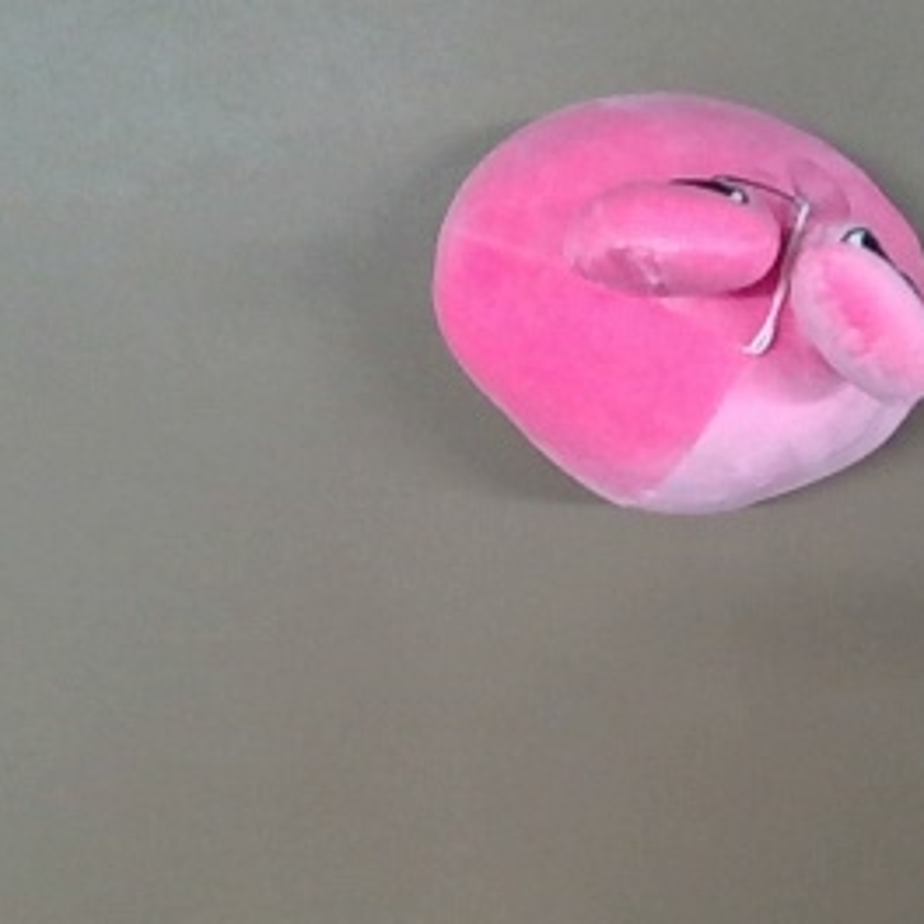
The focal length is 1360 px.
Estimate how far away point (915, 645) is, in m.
0.613
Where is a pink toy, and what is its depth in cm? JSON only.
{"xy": [680, 288], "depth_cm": 40.9}
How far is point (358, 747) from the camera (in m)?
0.645
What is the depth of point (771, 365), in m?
0.447
